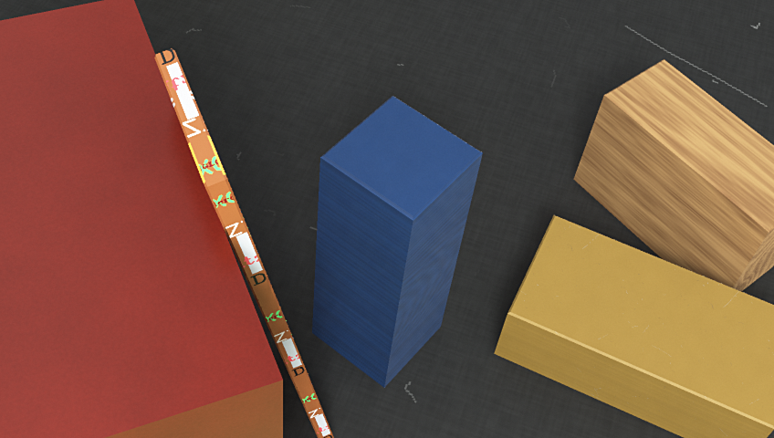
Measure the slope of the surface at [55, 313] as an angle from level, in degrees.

0

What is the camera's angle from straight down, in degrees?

37

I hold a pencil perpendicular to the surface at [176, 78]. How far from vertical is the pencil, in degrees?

12

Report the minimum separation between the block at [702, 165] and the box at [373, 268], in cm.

9

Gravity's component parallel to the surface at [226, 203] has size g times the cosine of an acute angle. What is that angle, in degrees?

0

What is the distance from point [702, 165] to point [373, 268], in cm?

14

